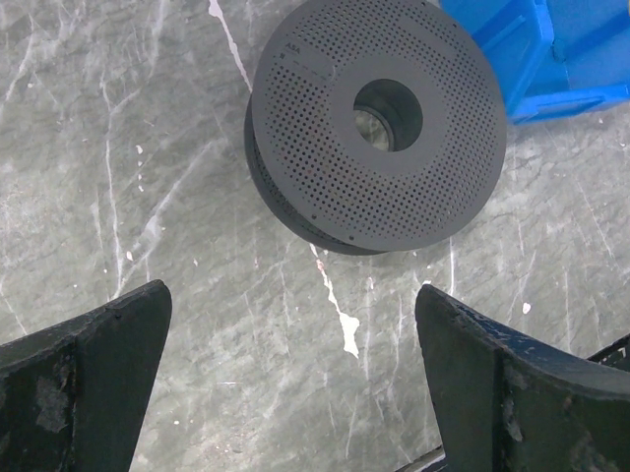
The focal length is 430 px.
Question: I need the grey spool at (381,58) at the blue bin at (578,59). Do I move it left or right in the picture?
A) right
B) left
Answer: A) right

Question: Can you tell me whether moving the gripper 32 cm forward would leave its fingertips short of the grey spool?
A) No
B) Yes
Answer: A) No

